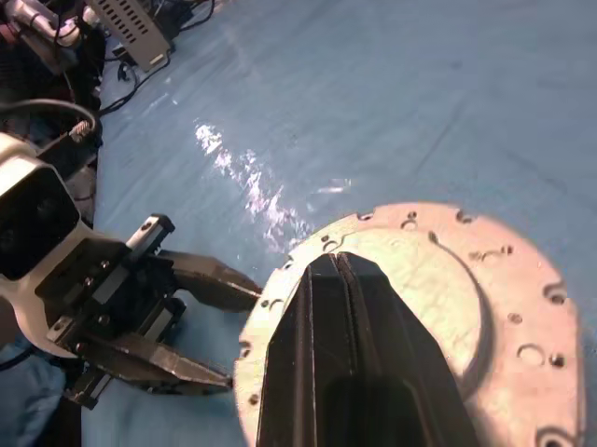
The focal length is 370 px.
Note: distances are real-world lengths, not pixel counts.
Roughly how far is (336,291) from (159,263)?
0.133 m

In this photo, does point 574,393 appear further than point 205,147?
No

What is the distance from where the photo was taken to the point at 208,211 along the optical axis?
0.265 metres

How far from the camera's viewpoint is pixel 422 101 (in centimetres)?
23.2

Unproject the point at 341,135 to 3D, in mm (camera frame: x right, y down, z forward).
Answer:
(32, -61, 249)

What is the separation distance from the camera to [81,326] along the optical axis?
156 millimetres

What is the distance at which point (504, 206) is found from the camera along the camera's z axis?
157mm

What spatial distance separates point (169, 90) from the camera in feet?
1.645

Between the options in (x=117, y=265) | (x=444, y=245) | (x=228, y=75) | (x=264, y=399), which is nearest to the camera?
(x=264, y=399)

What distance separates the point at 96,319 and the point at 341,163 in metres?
0.158

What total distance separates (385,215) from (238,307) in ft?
0.287

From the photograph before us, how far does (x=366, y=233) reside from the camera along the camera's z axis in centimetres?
12.2

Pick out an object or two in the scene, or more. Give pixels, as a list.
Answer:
- lid [423, 317]

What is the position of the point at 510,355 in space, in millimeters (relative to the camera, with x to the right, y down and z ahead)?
(49, 30, 84)

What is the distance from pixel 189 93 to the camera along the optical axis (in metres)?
0.453

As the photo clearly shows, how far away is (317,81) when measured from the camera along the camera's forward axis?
0.316m

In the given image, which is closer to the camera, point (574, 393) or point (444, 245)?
point (574, 393)
